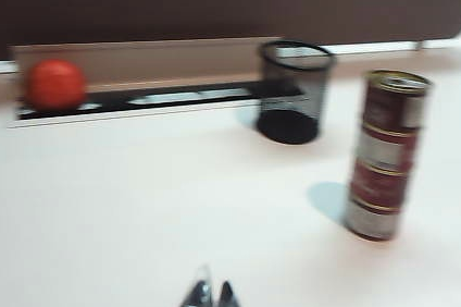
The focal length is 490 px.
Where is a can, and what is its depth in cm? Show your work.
Location: (396, 94)
Edges: (366, 98), (423, 104)
Apparent size = sqrt((423 - 366)^2 + (104 - 98)^2) = 57 px
Actual size: about 4.3 cm
Depth = focal length * actual size / apparent size = 490 * 4.3 / 57 = 37.0 cm
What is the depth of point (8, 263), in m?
0.375
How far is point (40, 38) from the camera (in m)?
0.664
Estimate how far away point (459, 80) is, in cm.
82.2
